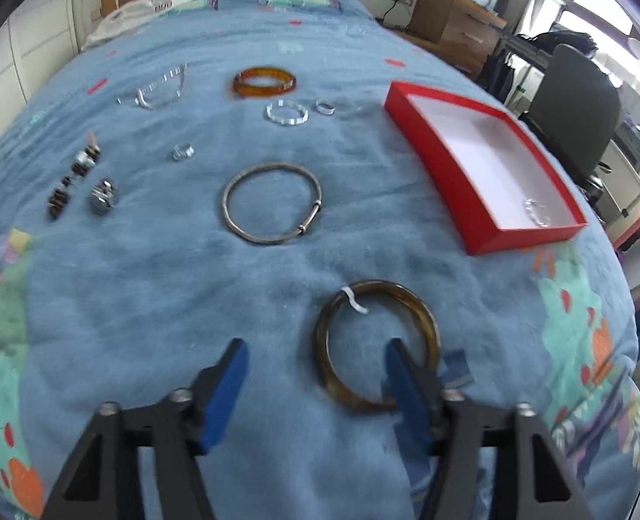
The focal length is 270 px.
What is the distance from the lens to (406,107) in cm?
22.6

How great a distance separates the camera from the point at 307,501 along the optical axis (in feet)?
0.321

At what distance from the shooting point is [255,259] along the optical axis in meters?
0.157

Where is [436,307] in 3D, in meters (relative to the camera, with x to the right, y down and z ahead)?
(0.073, 0.029, 0.156)

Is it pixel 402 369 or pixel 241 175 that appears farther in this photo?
pixel 241 175

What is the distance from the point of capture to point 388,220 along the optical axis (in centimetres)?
17.9

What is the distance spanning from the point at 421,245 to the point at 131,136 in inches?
11.07

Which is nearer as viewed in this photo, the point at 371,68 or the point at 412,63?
the point at 371,68

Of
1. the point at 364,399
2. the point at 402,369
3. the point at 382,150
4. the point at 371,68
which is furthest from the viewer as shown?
the point at 371,68

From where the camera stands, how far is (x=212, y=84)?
25.3 centimetres

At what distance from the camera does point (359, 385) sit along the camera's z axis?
0.130 metres

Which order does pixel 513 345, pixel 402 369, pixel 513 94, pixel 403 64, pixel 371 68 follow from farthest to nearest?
pixel 513 94, pixel 403 64, pixel 371 68, pixel 513 345, pixel 402 369

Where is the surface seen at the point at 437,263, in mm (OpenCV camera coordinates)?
(80, 1, 171)

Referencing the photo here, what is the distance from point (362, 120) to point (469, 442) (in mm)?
263

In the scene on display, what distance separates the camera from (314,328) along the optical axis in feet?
0.461

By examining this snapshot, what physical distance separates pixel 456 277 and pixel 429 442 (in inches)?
5.20

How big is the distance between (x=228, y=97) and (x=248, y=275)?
0.211 meters

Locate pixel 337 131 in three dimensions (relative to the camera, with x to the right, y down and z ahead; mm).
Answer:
(16, -116, 222)

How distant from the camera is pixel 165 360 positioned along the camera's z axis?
0.121 meters

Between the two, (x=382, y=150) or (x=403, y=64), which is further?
(x=403, y=64)

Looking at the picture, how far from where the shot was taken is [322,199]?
182 mm

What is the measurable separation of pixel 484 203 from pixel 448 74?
0.510m

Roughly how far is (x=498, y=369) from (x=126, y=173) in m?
0.324
